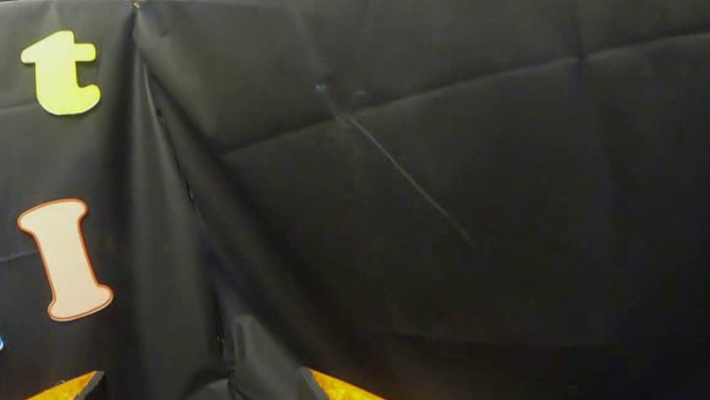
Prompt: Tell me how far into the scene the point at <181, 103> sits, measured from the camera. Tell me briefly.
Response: About 0.808 metres from the camera.

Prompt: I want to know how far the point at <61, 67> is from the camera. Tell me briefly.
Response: Close to 0.735 metres.

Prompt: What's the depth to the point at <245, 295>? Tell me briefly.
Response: Roughly 0.887 metres.

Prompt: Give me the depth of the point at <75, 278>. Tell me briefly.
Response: Close to 0.692 metres.

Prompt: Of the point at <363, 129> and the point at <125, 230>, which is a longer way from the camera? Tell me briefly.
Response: the point at <125, 230>

